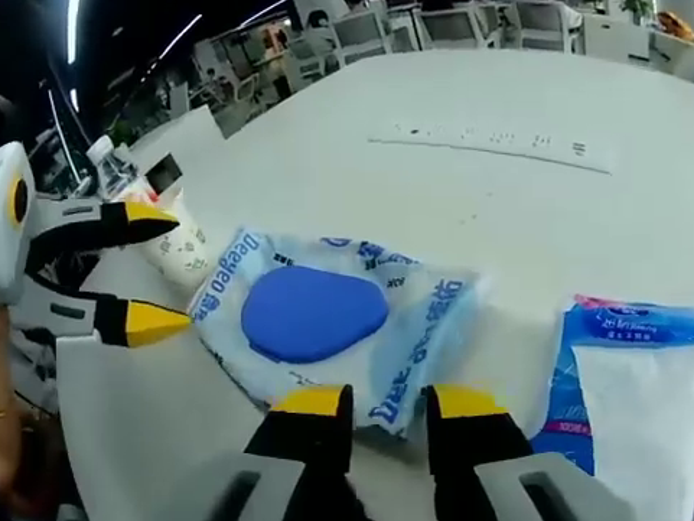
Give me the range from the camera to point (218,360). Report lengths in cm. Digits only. 20.8
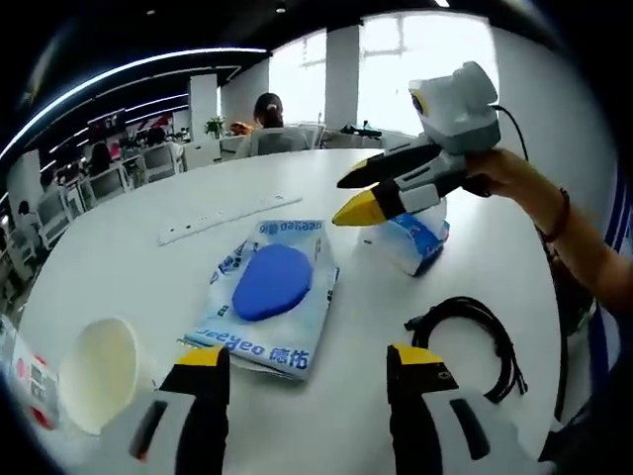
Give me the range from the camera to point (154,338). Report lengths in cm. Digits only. 15.0
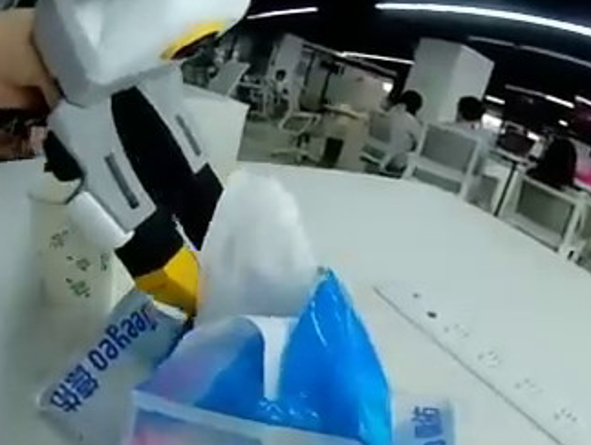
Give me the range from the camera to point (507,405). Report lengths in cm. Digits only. 23.0
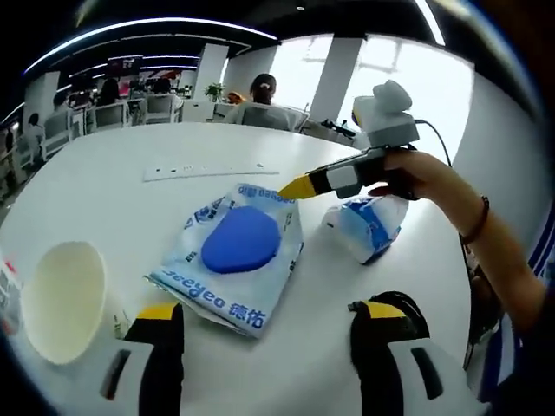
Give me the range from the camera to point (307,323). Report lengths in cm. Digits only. 15.2
